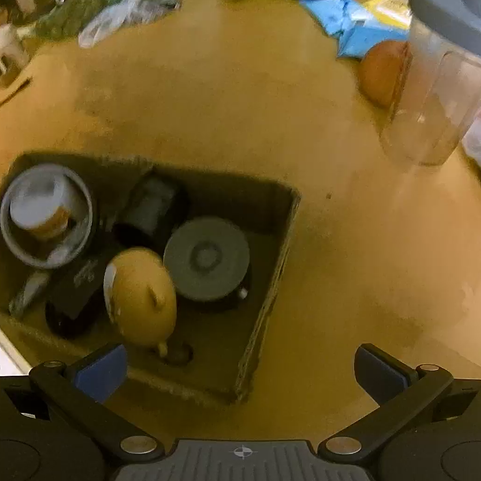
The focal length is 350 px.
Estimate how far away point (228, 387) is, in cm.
23.5
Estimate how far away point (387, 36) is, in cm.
32.9
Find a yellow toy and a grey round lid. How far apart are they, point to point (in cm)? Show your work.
Yellow toy: at (142, 297), depth: about 19.6 cm
Grey round lid: at (207, 257), depth: about 22.8 cm
Gap in the image plane: about 4.2 cm
Depth gap = 22.8 - 19.6 = 3.2 cm
Total distance = sqrt(gap in the image plane^2 + depth gap^2) = sqrt(4.2^2 + 3.2^2) = 5.3 cm
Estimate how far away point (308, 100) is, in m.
0.34
